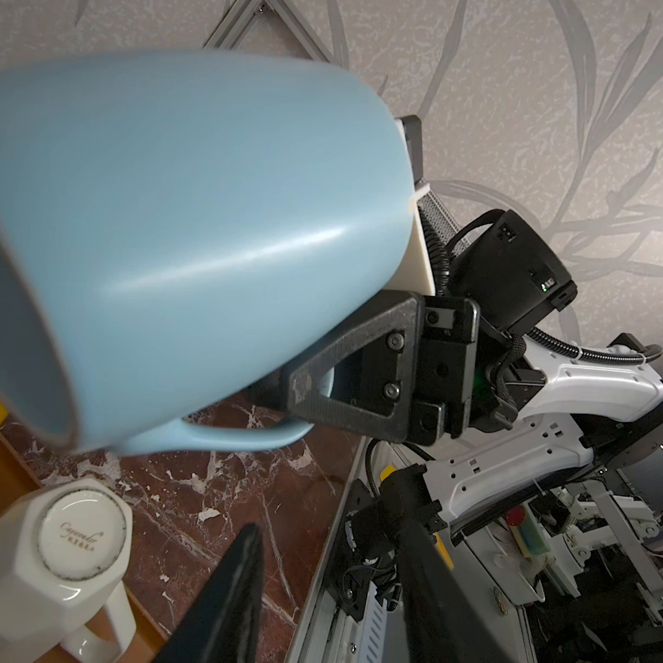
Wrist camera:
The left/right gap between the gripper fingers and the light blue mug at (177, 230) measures 23 millimetres left.
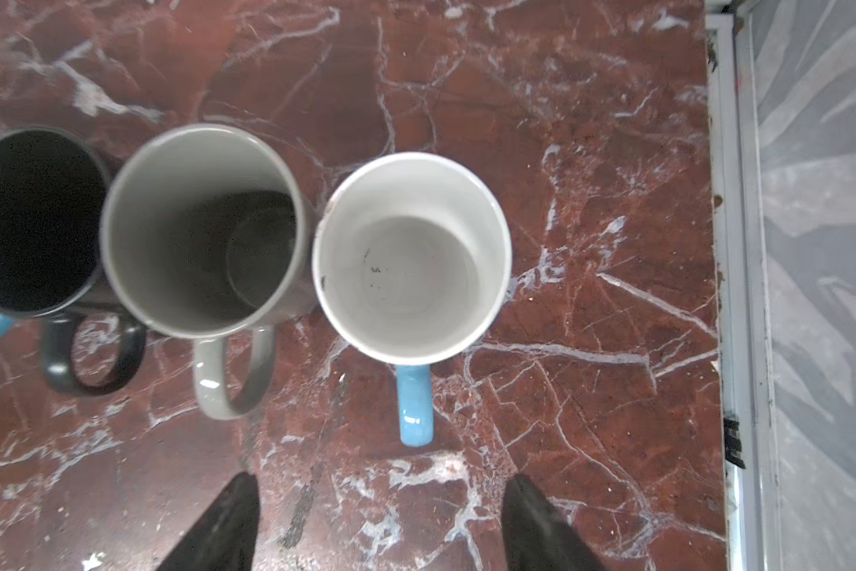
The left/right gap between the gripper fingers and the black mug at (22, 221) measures 182 millimetres left.
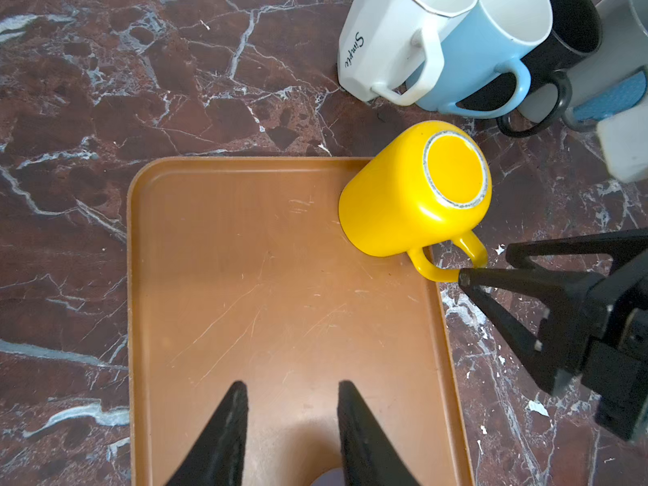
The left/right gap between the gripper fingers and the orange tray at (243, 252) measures 40 millimetres left.
